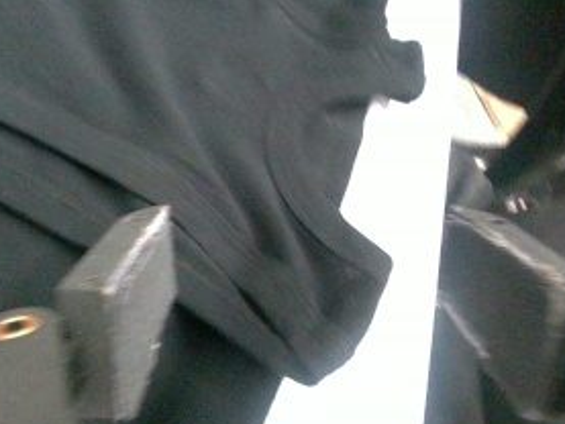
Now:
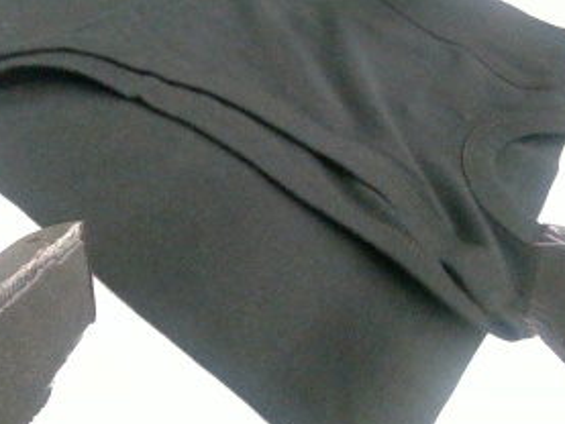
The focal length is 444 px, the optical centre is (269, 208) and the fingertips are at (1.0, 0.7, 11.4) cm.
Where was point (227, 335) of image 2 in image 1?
out of view
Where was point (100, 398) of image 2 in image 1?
out of view
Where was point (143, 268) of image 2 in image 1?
out of view
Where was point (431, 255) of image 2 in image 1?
[226, 282]
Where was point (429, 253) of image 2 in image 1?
[223, 280]
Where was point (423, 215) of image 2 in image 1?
[218, 227]
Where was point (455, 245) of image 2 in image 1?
[255, 262]
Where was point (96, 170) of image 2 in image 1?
out of view
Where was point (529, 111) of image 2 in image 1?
[336, 75]
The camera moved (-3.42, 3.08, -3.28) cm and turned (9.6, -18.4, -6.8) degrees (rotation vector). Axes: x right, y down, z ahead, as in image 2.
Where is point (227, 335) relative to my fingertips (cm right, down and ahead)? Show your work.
Same point in image 1: out of view, so can't triangulate
Estimated depth ≈ 14.2 cm
Right of the camera = (x - centre x) · depth / focal length = (227 - 269) · 14.2 / 444 = -1.3 cm
Down from the camera = (y - centre y) · depth / focal length = (335 - 208) · 14.2 / 444 = 4.1 cm
From the fingertips = (right, down, depth) - fingertips = (-1.3, 4.1, 14.2) - (1.0, 0.7, 11.4) = (-2.3, 3.4, 2.8) cm
Between the fingers? no
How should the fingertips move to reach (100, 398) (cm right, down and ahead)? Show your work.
Same point in image 1: out of view, so can't triangulate
Estimated depth ≈ 12.5 cm
Right of the camera = (x - centre x) · depth / focal length = (100 - 269) · 12.5 / 444 = -4.8 cm
Down from the camera = (y - centre y) · depth / focal length = (398 - 208) · 12.5 / 444 = 5.3 cm
From the fingertips = (right, down, depth) - fingertips = (-4.8, 5.3, 12.5) - (1.0, 0.7, 11.4) = (-5.8, 4.6, 1.1) cm
Between the fingers? no
